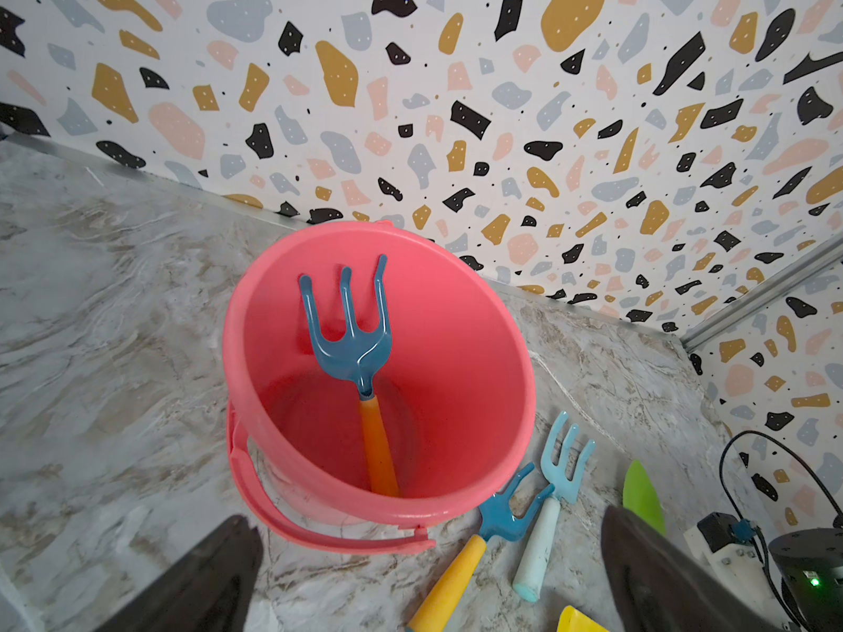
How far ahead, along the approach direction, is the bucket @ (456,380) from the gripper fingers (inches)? Roughly 8.6 in.
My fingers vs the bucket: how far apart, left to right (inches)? Right 0.9 in.
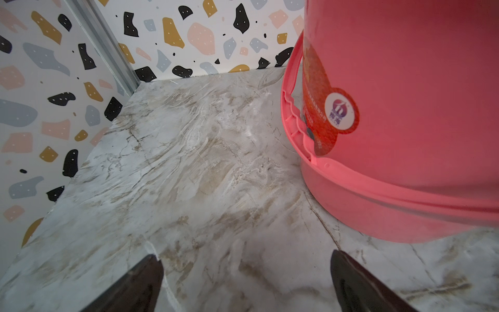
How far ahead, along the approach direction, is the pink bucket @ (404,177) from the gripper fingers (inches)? Roughly 0.5 in.
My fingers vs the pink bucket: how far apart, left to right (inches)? Right 3.1 in.
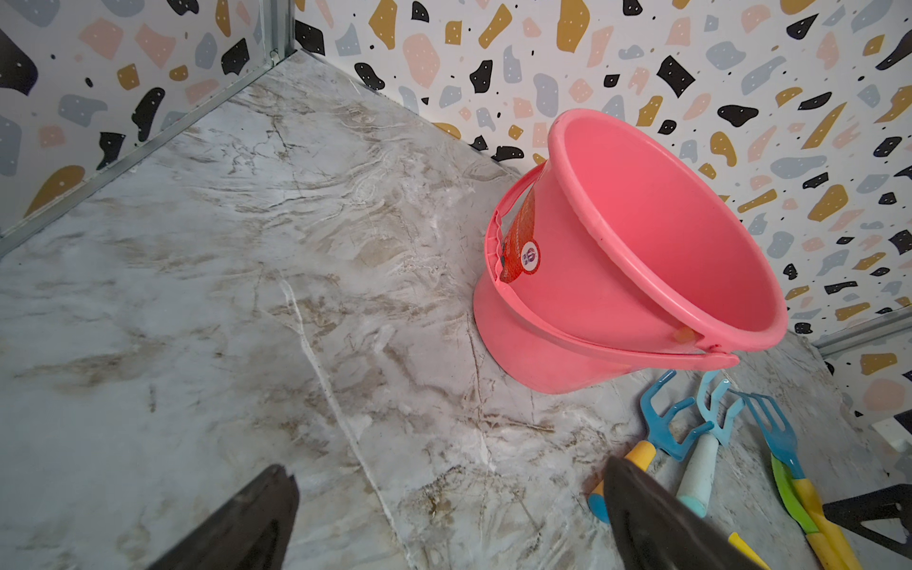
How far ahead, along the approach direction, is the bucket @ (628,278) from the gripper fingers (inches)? Roughly 4.0 in.
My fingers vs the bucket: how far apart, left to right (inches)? Right 3.9 in.
